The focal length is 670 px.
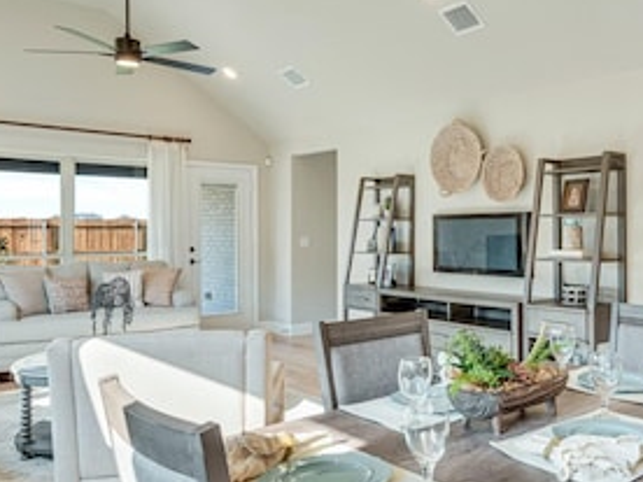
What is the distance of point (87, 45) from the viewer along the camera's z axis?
7.31 metres

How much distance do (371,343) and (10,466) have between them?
99.5 inches

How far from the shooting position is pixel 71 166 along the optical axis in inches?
289

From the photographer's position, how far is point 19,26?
23.1 ft

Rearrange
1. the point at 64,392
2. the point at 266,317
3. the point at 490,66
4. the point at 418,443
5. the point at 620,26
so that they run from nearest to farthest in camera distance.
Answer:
the point at 418,443
the point at 64,392
the point at 620,26
the point at 490,66
the point at 266,317

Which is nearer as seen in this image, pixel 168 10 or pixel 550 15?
pixel 550 15

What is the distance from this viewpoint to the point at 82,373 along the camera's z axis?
2.51 meters

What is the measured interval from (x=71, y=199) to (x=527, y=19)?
16.5 feet

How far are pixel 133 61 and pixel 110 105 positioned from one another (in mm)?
2685

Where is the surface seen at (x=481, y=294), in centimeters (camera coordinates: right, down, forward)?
(128, 43, 516)

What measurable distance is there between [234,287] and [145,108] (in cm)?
224

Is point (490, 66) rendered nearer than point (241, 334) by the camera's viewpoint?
No

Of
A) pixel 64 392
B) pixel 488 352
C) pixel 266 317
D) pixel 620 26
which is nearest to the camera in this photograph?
pixel 488 352

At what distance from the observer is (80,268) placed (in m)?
6.98

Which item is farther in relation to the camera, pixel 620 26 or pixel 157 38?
pixel 157 38

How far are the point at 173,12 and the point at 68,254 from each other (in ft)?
8.63

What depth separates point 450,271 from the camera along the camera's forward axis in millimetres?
5732

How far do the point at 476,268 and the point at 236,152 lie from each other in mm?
3811

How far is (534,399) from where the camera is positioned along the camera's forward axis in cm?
182

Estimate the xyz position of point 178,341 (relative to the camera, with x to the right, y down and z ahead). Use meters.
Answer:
(-0.49, 0.37, 2.58)

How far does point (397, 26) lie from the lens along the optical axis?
194 inches

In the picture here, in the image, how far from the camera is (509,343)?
473cm

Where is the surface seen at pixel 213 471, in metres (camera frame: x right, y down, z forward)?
(-0.16, 0.35, 1.06)
